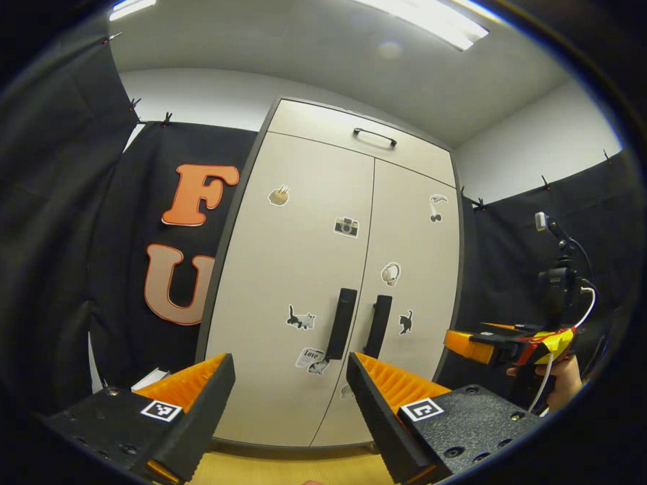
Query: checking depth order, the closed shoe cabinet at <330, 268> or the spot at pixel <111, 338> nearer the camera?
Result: the closed shoe cabinet at <330, 268>
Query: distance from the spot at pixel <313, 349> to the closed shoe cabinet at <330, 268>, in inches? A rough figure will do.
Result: 7 inches
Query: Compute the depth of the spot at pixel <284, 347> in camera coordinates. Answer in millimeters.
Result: 375 millimeters
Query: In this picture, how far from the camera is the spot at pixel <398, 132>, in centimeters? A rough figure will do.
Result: 57 centimeters
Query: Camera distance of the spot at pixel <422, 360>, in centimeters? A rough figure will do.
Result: 43 centimeters
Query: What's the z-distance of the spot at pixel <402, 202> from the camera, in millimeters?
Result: 504 millimeters
